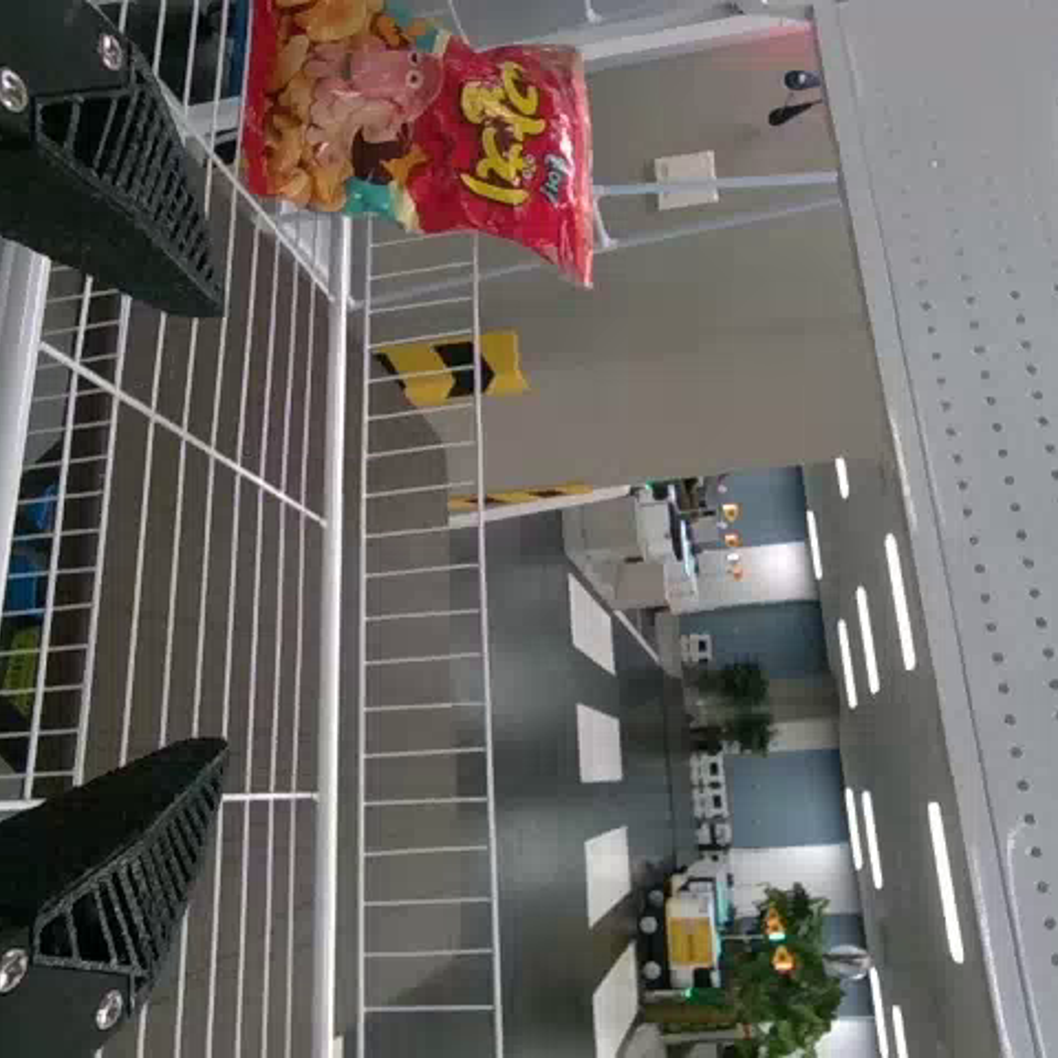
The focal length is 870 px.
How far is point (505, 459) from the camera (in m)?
2.191
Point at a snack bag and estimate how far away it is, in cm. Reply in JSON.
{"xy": [373, 111], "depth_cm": 51.0}
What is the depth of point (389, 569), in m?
1.107
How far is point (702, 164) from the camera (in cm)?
175.3
